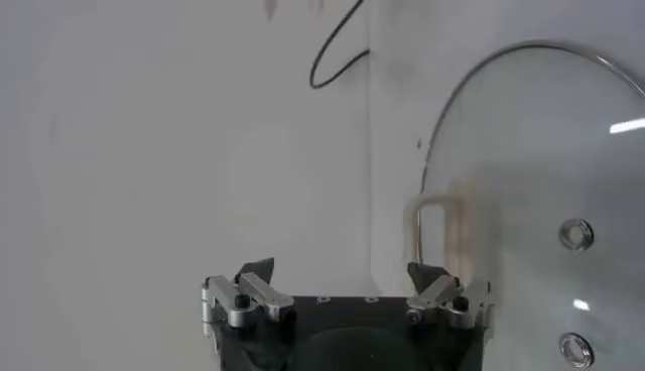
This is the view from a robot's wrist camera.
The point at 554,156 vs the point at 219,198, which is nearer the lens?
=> The point at 554,156
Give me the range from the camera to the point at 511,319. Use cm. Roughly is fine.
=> Around 23 cm
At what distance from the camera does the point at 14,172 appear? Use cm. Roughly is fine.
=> Around 64 cm
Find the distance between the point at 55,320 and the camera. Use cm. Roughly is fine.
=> Around 66 cm
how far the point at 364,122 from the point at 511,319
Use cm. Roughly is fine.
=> Around 51 cm
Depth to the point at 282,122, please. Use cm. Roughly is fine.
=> Around 68 cm
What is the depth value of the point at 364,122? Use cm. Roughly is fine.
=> Around 69 cm
